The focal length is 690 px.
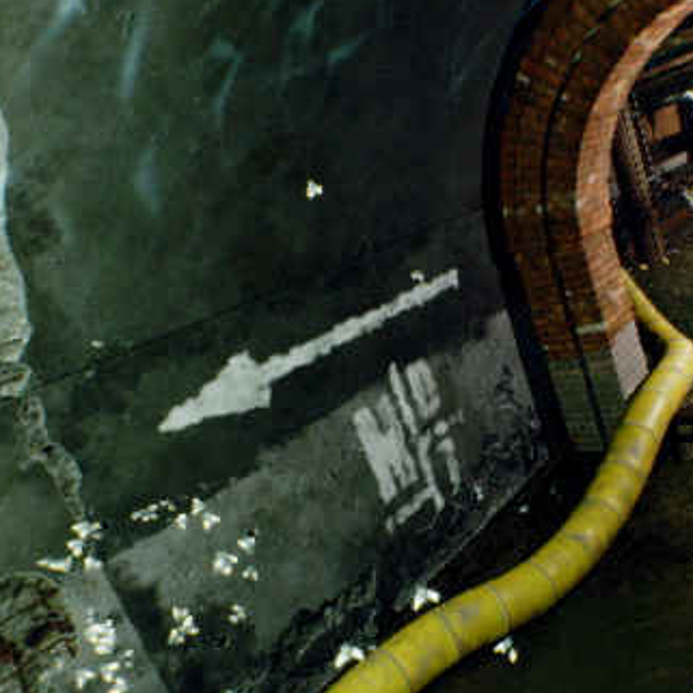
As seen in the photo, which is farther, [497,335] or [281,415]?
[497,335]

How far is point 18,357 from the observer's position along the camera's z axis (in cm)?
349

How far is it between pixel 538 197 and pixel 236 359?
3324 mm

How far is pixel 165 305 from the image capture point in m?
4.01

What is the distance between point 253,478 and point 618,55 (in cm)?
429

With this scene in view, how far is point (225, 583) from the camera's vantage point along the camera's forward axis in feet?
13.7

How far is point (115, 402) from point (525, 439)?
3.96m

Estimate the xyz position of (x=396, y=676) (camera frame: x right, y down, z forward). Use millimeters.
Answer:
(331, 2143, 4284)

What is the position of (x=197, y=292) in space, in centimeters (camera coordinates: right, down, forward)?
(-81, -28, 415)

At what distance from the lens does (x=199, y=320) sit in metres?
4.19

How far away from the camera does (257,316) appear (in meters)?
4.49

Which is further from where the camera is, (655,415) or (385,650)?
(655,415)

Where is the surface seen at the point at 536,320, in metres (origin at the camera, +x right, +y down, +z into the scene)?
(1.89, -0.24, 6.65)

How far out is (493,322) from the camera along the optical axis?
6290mm

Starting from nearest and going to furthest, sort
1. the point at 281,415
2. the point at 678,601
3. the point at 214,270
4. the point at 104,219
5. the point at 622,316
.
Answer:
the point at 104,219 < the point at 214,270 < the point at 281,415 < the point at 678,601 < the point at 622,316

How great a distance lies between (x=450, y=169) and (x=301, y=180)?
1.71 metres

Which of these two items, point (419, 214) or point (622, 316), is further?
point (622, 316)

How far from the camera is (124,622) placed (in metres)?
3.75

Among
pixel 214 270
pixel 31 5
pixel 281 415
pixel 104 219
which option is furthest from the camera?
pixel 281 415

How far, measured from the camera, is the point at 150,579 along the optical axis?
12.7 ft

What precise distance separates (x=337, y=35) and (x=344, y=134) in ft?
2.21

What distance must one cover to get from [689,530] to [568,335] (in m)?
2.10

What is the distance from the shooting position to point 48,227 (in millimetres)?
3428
